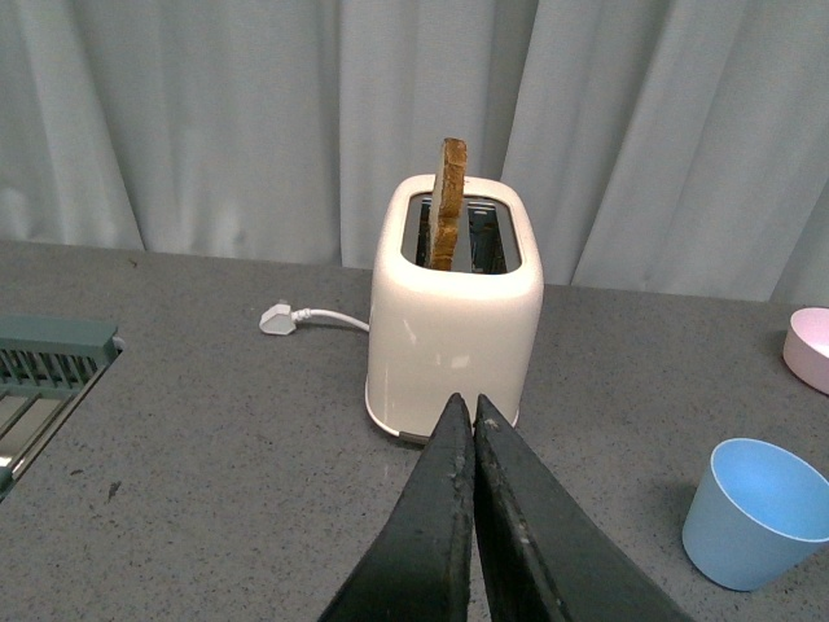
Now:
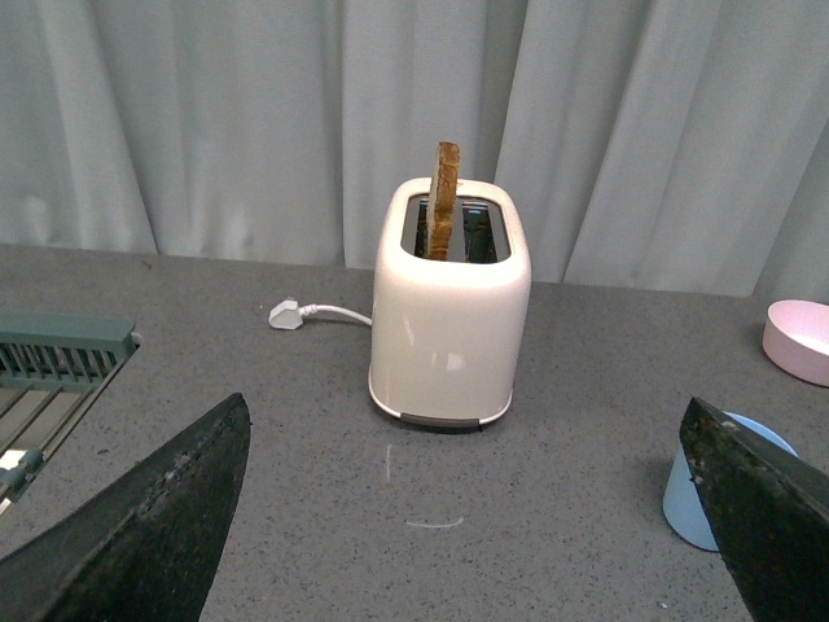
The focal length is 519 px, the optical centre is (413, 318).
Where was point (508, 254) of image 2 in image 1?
[518, 263]
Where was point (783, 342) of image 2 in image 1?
[805, 353]
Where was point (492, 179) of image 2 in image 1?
[499, 176]
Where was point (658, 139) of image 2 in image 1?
[677, 135]
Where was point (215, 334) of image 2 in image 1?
[203, 340]
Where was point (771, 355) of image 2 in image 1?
[792, 367]
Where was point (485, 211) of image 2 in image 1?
[492, 212]
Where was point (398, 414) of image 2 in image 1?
[396, 432]
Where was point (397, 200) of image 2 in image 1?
[397, 199]
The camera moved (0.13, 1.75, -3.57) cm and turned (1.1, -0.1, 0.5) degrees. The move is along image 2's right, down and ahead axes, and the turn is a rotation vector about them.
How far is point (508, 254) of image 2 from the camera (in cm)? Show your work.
Same point in image 1: (518, 263)
Lens distortion: small
With the camera's turn undone = (518, 263) rotated by (-1.1, 0.1, -0.5) degrees = (518, 272)
Shift in y = 272 − 254 = 18 px
Pixels from centre = 272 − 318 = -46 px
Depth = (focal length × move down − pixels from centre × move ahead) / shift = (519 × 1.75 − (-46) × (-3.57)) / 18 = (908.25 − 164.22) / 18 = 744.03 / 18 = 41.3 cm
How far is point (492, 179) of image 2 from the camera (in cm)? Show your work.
Same point in image 1: (499, 176)
Lens distortion: small
With the camera's turn undone = (499, 176) rotated by (-1.1, 0.1, -0.5) degrees = (498, 186)
Shift in y = 186 − 179 = 7 px, too small to triangulate
Depth by eye ≈ 65.9 cm
